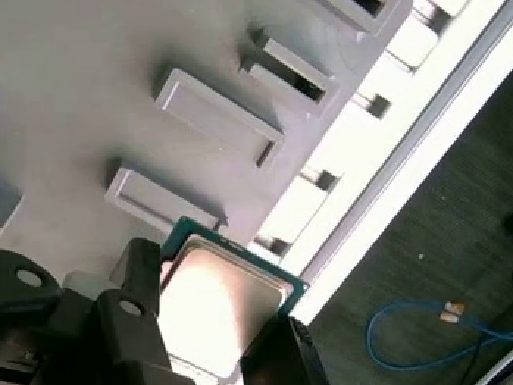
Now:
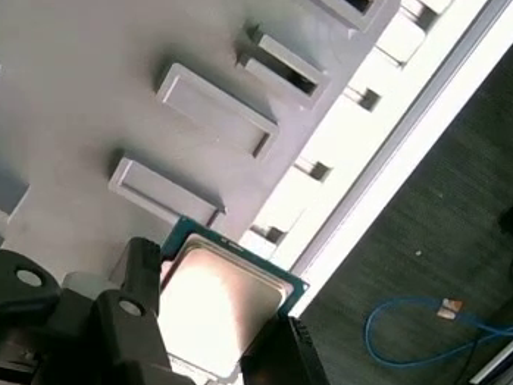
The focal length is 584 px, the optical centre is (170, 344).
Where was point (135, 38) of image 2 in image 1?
[134, 42]
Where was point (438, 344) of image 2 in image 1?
[440, 348]
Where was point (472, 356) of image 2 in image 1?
[475, 360]
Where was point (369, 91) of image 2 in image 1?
[378, 97]
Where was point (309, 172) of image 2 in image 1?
[315, 181]
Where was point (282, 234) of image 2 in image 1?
[287, 245]
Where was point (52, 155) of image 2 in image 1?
[46, 163]
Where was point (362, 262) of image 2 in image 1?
[364, 265]
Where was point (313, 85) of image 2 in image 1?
[321, 92]
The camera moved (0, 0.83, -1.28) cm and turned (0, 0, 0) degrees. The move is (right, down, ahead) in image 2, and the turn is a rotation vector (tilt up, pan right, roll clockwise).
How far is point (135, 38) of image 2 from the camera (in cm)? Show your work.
Match in image 1: (134, 42)
Lens distortion: small
Without the rotation = (134, 42) rotated by (0, 0, 0) degrees = (134, 42)
Disparity in y = 42 − 38 = 4 px, too small to triangulate
Estimated depth ≈ 25.7 cm
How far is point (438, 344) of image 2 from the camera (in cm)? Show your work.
Match in image 1: (440, 348)
Lens distortion: small
Without the rotation = (440, 348) rotated by (0, 0, 0) degrees = (440, 348)
Disparity in y = 348 − 344 = 4 px, too small to triangulate
Estimated depth ≈ 136.8 cm
